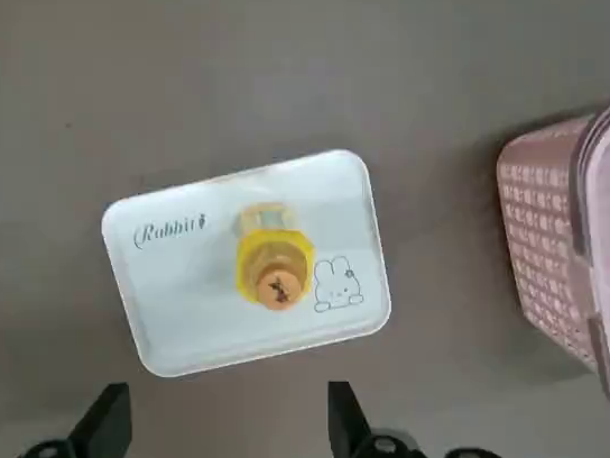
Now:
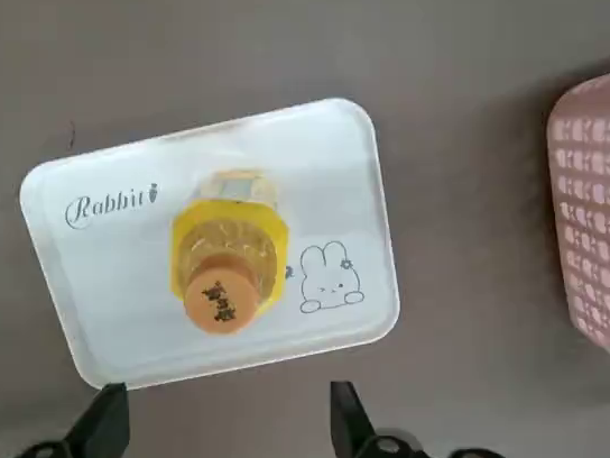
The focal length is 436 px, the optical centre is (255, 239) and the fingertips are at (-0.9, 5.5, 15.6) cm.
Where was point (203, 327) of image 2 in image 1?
[269, 306]
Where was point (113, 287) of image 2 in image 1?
[170, 294]
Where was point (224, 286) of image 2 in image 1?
[282, 282]
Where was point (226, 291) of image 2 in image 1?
[283, 284]
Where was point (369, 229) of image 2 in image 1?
[366, 246]
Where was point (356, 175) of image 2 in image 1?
[355, 206]
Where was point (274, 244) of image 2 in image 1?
[306, 256]
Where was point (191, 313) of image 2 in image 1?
[261, 299]
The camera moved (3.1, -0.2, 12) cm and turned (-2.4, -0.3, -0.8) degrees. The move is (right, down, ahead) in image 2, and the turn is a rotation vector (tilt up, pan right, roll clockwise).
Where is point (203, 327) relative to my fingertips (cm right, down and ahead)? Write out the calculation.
In image 1: (269, 306)
Lens distortion: small
With the camera's turn undone = (269, 306) rotated by (2.4, 0.3, 0.8) degrees = (270, 288)
Shift in x = 270 - 203 = 67 px
Pixels from centre = 270 - 255 = 15 px
Depth = (focal length * move right - pixels from centre * move ahead) / shift = (436 * 3.1 - 15 * 12) / 67 = (1351.6 - 180) / 67 = 1171.6 / 67 = 17.5 cm
Right of the camera = (x - centre x) * depth / focal length = (203 - 255) * 17.5 / 436 = -2.1 cm
Down from the camera = (y - centre y) * depth / focal length = (327 - 239) * 17.5 / 436 = 3.5 cm
From the fingertips = (right, down, depth) - fingertips = (-2.1, 3.5, 17.5) - (-0.9, 5.5, 15.6) = (-1.2, -2.0, 1.9) cm
Between the fingers? no
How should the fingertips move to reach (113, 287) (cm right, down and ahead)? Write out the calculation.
In image 1: (170, 294)
Lens distortion: small
With the camera's turn undone = (170, 294) rotated by (2.4, 0.3, 0.8) degrees = (172, 274)
Shift in x = 172 - 113 = 59 px
Pixels from centre = 172 - 255 = -83 px
Depth = (focal length * move right - pixels from centre * move ahead) / shift = (436 * 3.1 - (-83) * 12) / 59 = (1351.6 - (-996)) / 59 = 2347.6 / 59 = 39.8 cm
Right of the camera = (x - centre x) * depth / focal length = (113 - 255) * 39.8 / 436 = -13.0 cm
Down from the camera = (y - centre y) * depth / focal length = (287 - 239) * 39.8 / 436 = 4.4 cm
From the fingertips = (right, down, depth) - fingertips = (-13.0, 4.4, 39.8) - (-0.9, 5.5, 15.6) = (-12.1, -1.1, 24.2) cm
Between the fingers? no
